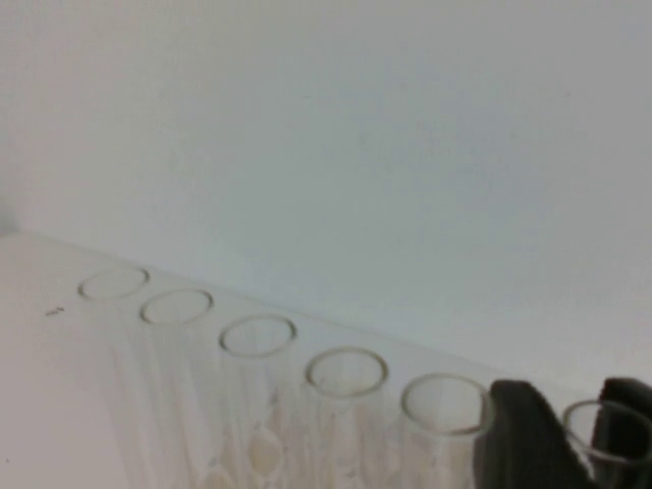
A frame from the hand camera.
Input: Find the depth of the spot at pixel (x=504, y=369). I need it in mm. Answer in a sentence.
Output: In this image, the depth of the spot at pixel (x=504, y=369) is roughly 390 millimetres.
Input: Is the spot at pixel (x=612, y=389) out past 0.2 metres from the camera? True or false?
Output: False.
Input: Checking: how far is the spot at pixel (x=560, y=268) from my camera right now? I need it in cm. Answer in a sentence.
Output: The spot at pixel (x=560, y=268) sits 34.4 centimetres from the camera.
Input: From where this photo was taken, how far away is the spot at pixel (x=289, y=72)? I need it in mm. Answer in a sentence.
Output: In this image, the depth of the spot at pixel (x=289, y=72) is roughly 373 millimetres.
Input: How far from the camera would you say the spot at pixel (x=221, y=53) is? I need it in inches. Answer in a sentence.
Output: Measured from the camera, the spot at pixel (x=221, y=53) is 15.4 inches away.
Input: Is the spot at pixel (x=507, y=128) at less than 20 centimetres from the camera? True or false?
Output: False.
